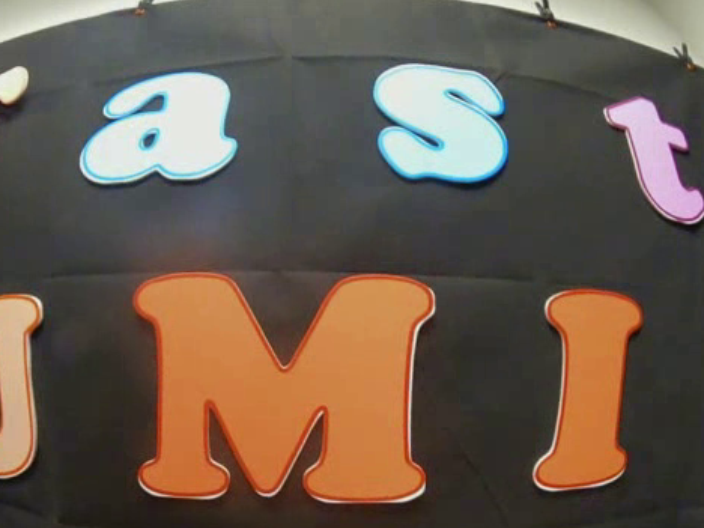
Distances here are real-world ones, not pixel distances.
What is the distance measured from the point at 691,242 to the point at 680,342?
0.188 metres

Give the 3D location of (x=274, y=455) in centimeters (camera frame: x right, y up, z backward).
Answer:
(-8.9, -25.1, -51.4)

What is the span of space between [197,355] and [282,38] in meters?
0.576

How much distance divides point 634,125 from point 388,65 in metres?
0.420

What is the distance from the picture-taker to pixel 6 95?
0.656 m

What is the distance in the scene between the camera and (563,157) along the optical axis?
66.1 cm

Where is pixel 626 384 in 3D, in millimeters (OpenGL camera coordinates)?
(385, -160, -572)

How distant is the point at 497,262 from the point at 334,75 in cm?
38.4

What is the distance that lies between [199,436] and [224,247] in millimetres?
266

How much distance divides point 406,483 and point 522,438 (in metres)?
0.162

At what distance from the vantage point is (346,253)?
58.8 centimetres

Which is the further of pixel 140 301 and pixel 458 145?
pixel 458 145

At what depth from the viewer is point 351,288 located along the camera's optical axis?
1.872 ft

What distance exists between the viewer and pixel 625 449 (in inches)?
21.62

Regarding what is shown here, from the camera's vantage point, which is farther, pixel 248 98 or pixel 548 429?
pixel 248 98

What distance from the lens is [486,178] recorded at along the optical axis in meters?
0.636

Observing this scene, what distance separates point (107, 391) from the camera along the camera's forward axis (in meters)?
0.525

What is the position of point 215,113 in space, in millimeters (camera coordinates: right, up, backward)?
(-184, 256, -651)

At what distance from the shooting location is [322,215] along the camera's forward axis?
603 millimetres

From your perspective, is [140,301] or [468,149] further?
[468,149]

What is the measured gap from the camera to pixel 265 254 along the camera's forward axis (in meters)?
0.582
